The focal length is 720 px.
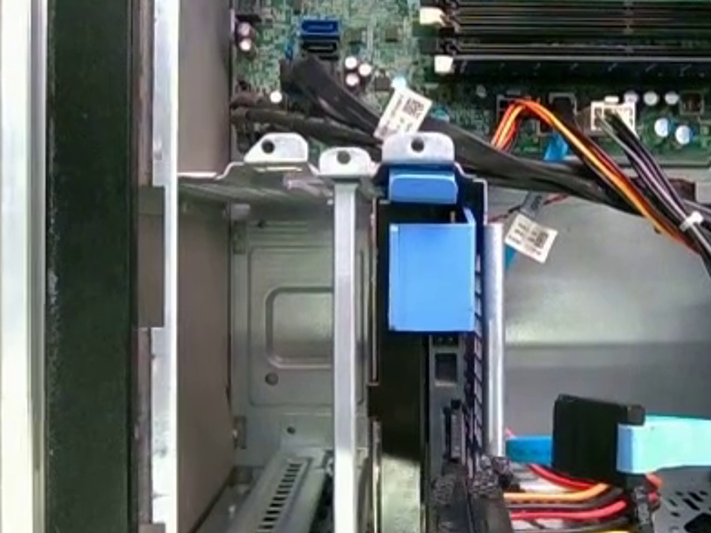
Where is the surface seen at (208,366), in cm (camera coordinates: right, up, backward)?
(-5.7, -3.9, -28.8)

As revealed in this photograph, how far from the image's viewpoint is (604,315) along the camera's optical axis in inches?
12.83

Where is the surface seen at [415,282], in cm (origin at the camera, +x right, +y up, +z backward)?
(1.5, -0.4, -17.3)

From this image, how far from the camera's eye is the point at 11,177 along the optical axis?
34.2cm

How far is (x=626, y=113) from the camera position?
280mm

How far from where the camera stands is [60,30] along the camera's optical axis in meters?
0.159

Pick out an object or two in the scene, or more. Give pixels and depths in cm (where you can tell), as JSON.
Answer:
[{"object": "blue data cable", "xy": [599, 439]}, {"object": "disk", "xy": [428, 273], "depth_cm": 17.3}]

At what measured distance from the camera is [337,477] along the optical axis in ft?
0.592

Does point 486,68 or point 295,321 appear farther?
point 295,321

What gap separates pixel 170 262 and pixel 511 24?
0.653 ft

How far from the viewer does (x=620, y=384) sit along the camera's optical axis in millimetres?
326

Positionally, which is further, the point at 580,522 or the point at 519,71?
the point at 519,71

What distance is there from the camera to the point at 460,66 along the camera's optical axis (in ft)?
0.944

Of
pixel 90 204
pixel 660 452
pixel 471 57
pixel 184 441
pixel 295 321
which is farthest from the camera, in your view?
pixel 295 321

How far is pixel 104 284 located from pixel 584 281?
0.229 meters

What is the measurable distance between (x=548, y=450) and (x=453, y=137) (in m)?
0.105

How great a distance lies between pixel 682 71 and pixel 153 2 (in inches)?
8.78

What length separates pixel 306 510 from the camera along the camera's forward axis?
259 mm
